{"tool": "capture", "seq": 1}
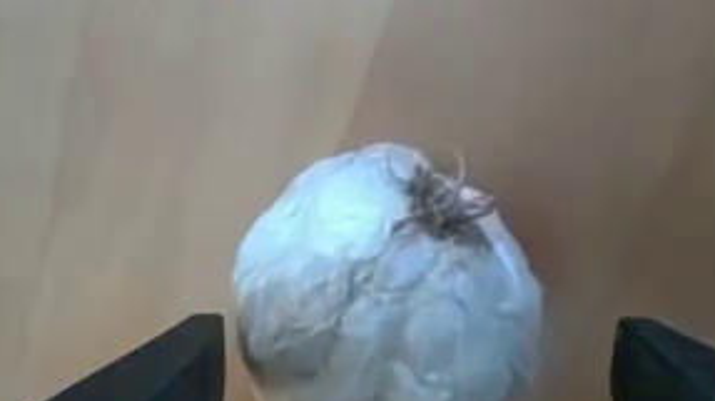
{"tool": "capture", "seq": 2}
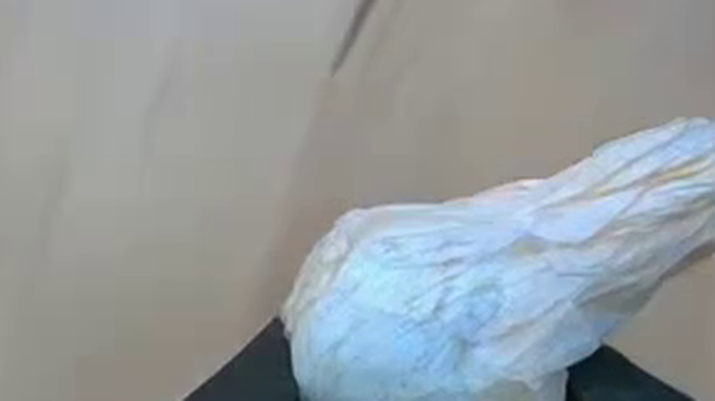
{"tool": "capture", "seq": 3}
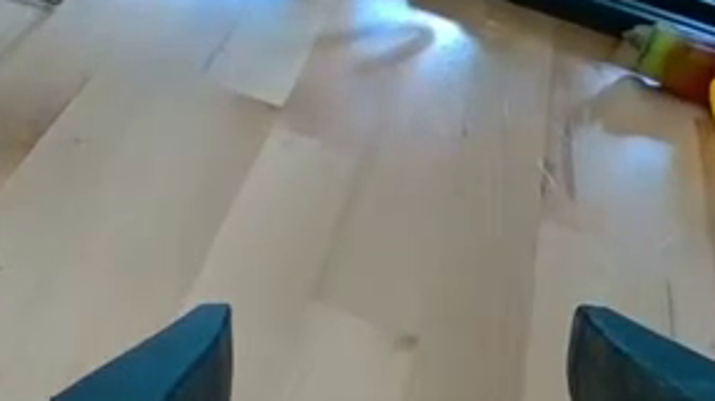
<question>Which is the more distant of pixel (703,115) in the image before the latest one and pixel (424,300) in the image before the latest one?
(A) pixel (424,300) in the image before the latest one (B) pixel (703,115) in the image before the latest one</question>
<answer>(B) pixel (703,115) in the image before the latest one</answer>
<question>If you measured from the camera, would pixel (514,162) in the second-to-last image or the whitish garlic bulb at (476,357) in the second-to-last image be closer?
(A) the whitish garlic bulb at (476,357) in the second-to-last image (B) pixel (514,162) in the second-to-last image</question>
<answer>(A) the whitish garlic bulb at (476,357) in the second-to-last image</answer>
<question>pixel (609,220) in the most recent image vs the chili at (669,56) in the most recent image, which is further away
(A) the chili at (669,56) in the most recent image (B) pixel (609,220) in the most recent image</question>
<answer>(A) the chili at (669,56) in the most recent image</answer>
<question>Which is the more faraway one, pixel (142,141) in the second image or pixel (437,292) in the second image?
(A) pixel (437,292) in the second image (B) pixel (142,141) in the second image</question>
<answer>(B) pixel (142,141) in the second image</answer>
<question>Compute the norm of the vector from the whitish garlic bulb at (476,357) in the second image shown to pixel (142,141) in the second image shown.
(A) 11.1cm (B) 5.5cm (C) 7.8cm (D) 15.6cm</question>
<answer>(A) 11.1cm</answer>
